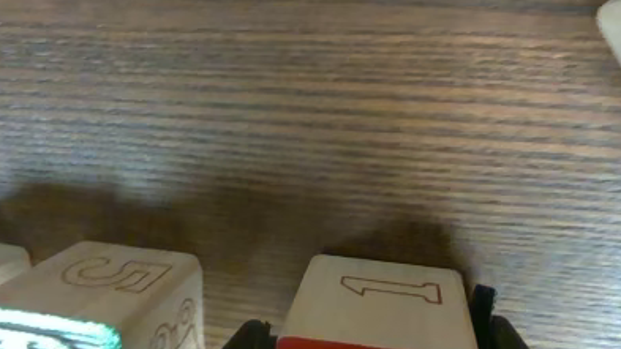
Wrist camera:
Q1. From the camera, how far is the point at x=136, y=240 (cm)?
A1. 11.7 centimeters.

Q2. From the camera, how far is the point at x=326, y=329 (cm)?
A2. 8.0 centimeters.

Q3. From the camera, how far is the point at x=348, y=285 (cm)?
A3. 9.4 centimeters.

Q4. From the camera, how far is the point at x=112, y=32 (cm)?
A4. 10.6 centimeters.

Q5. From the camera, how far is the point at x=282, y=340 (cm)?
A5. 7.8 centimeters.

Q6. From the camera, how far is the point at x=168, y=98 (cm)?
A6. 10.7 centimeters.

